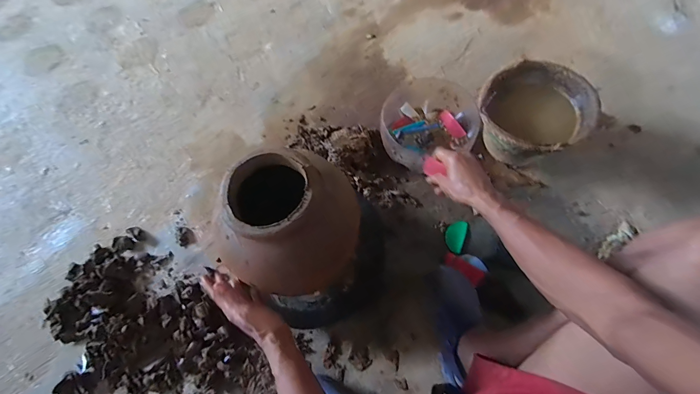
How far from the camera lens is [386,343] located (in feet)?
2.46

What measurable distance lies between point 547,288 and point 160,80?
1.20 metres

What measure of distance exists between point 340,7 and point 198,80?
54.8cm

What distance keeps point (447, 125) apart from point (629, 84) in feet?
1.88

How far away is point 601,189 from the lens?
85.8 cm

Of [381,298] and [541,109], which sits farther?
[541,109]

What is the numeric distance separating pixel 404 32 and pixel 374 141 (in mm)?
483

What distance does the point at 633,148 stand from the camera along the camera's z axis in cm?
84.9

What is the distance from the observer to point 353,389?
719 millimetres

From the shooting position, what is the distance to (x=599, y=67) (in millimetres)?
992

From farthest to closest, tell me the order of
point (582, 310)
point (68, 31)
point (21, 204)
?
point (68, 31) > point (21, 204) > point (582, 310)

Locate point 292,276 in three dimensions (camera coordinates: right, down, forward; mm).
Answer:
(-91, 126, 524)

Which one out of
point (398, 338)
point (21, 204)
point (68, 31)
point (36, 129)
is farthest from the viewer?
point (68, 31)

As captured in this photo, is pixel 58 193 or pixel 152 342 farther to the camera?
pixel 58 193

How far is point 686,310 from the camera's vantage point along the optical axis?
1.312 feet

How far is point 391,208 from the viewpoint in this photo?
0.86m

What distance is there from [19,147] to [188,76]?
54.3cm

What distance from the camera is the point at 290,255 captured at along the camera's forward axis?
50.8cm

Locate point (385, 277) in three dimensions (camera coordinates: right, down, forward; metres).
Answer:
(0.082, 0.186, 0.765)

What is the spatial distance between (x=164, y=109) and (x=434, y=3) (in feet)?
3.20

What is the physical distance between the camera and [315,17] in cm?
115.9

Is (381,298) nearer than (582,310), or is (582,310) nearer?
(582,310)

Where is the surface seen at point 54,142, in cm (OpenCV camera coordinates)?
(-90.2, -16.5, 101.1)
